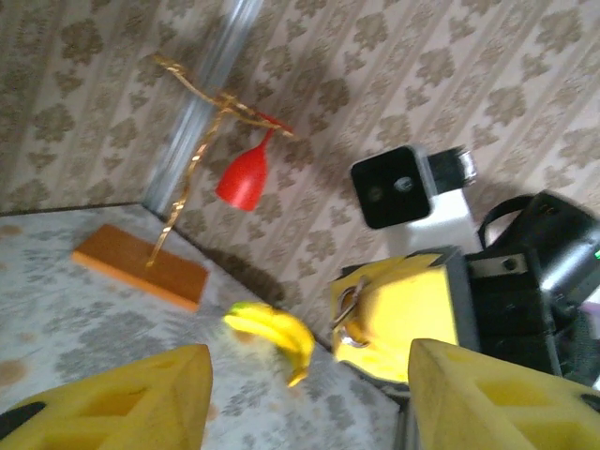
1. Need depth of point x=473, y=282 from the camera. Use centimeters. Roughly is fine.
19 cm.
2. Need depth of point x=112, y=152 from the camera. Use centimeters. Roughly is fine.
71 cm.
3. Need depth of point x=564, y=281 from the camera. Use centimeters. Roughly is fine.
22 cm.
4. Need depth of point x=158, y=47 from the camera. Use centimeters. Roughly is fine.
66 cm.
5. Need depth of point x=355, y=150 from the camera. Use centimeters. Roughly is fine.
73 cm.
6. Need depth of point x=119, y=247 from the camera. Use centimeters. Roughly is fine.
63 cm.
